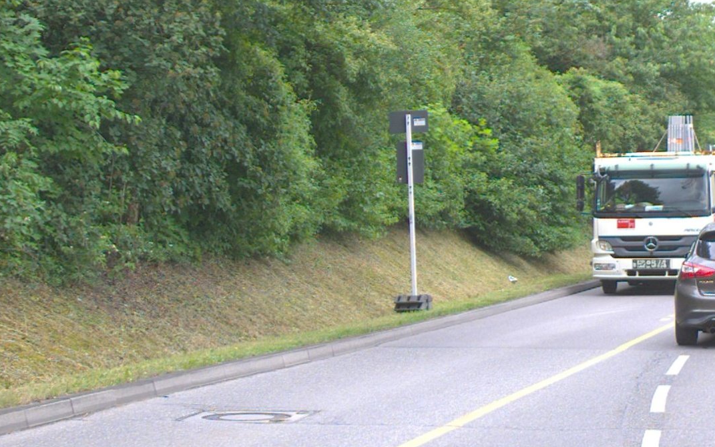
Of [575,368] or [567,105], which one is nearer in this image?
[575,368]

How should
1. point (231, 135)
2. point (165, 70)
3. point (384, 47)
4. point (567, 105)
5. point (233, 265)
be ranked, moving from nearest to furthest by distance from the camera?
point (165, 70), point (231, 135), point (233, 265), point (384, 47), point (567, 105)

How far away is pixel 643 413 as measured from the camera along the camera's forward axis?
18314 mm

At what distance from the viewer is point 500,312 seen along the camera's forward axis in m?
34.0

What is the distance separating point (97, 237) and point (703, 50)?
37253 millimetres

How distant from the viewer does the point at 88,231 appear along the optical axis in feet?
82.1

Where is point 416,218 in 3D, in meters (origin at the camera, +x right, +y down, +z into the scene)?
(0.99, -0.09, 38.81)

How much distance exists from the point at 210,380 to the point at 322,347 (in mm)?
3814

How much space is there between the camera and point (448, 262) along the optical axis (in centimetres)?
4121

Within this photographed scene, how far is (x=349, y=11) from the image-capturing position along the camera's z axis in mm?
29462

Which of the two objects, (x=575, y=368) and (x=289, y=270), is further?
(x=289, y=270)

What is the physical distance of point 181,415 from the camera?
18.1 m

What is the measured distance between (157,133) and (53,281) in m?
2.48

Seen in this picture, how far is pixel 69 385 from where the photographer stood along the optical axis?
727 inches

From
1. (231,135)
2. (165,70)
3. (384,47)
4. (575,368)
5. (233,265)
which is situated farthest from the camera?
(384,47)

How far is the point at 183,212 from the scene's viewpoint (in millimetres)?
28621

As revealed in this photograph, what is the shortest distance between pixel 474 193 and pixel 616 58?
1617cm

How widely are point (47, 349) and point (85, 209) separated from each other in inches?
137

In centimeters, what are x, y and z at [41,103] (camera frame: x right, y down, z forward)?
(-335, -127, 2432)

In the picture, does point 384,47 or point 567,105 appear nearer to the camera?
point 384,47

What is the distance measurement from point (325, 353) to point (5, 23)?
194 inches

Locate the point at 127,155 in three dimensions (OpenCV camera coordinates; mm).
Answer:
(-2582, -757, 25717)

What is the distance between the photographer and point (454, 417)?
1777 cm
